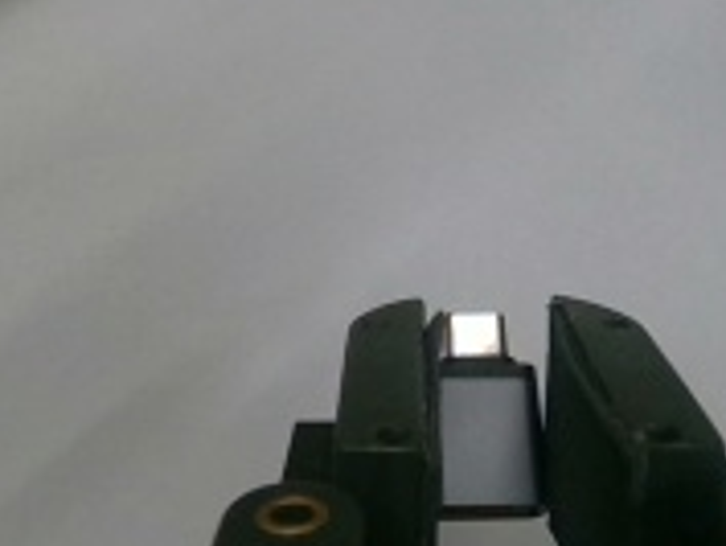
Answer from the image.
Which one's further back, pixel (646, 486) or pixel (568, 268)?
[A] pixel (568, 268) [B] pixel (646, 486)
[A] pixel (568, 268)
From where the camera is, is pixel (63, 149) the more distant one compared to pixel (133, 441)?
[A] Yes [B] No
[A] Yes
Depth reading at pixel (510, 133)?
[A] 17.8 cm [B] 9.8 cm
[A] 17.8 cm
